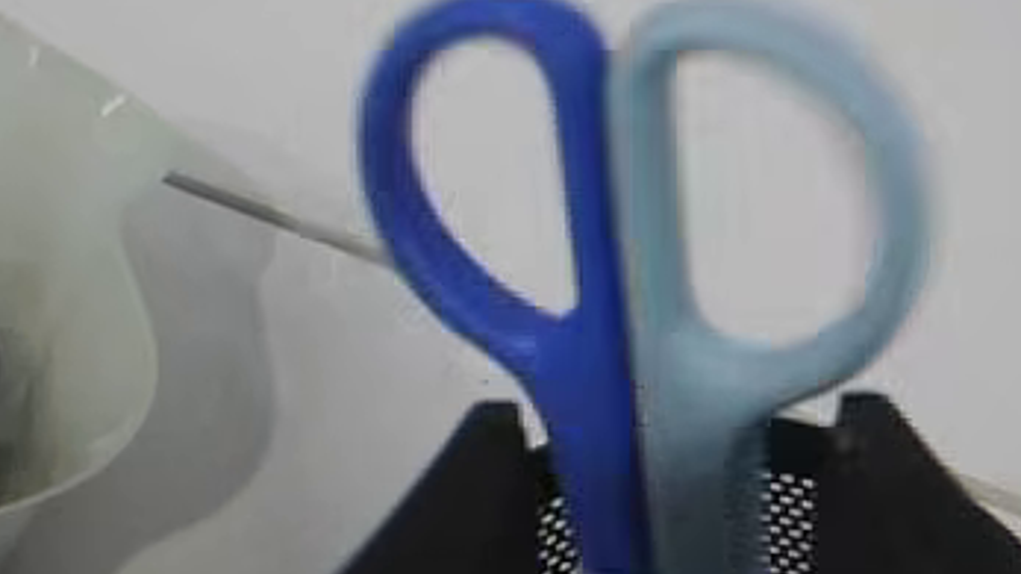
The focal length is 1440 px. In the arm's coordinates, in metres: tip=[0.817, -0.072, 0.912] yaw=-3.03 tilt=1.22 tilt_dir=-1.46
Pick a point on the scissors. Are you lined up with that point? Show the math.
Scissors: at (634, 251)
Spot straight below the gripper: (668, 439)
Error right in the picture ≈ -0.003 m
Error up in the picture ≈ 0.001 m
Picture right, in the arm's axes = (cos(yaw), sin(yaw)) = (cos(-3.03), sin(-3.03)) = (-0.994, -0.111)
Picture up, in the arm's axes = (-sin(yaw), cos(yaw)) = (0.111, -0.994)
Move = error right · picture right + error up · picture up = -0.003 · (-0.994, -0.111) + 0.001 · (0.111, -0.994) = (0.003, -0.001) m
New position = tip + move = (0.817, -0.072) + (0.003, -0.001) = (0.820, -0.073) m
Distance to move = √(0.003² + (-0.001)²) = 0.003 m
Lined up (within 0.02 m)? 0.003 < 0.02, so yes
